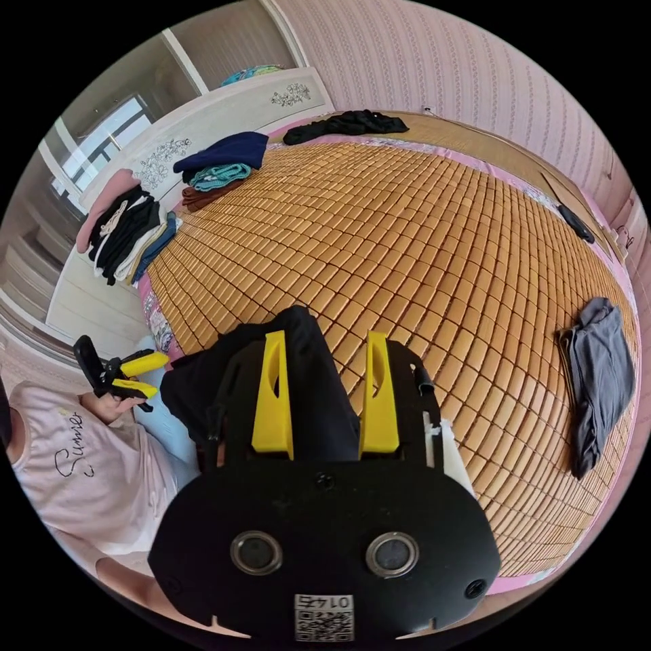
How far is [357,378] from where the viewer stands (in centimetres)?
23.4

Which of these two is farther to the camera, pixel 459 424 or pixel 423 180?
pixel 423 180

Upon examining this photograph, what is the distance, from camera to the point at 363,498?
0.039 metres

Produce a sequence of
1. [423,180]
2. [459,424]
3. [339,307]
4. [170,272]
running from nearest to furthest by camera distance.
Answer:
[459,424] → [339,307] → [423,180] → [170,272]

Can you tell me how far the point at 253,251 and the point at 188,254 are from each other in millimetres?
274

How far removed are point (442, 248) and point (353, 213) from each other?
19.5 centimetres

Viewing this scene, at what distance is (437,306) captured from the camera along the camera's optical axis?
0.240 m

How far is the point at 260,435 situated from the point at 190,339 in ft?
1.211

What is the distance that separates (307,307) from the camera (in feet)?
0.964

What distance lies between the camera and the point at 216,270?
39.0 cm

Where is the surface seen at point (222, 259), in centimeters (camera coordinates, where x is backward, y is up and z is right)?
(-40.0, 17.0, -24.0)

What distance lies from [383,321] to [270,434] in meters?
0.223

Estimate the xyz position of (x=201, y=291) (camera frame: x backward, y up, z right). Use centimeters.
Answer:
(-38.1, 9.0, -27.9)

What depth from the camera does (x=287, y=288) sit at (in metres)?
0.316

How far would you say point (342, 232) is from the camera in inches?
13.53

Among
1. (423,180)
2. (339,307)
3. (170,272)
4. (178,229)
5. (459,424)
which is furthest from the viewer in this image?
(178,229)

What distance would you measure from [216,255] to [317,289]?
1.009ft

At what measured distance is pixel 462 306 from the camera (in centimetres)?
22.9

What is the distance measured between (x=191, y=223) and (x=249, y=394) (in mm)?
827

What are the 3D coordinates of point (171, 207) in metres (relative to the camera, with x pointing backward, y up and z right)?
(-0.770, 0.732, -0.905)

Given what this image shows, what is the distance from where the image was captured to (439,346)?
22.0 cm

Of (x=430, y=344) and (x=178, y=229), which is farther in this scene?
(x=178, y=229)

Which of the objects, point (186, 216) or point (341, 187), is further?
point (186, 216)
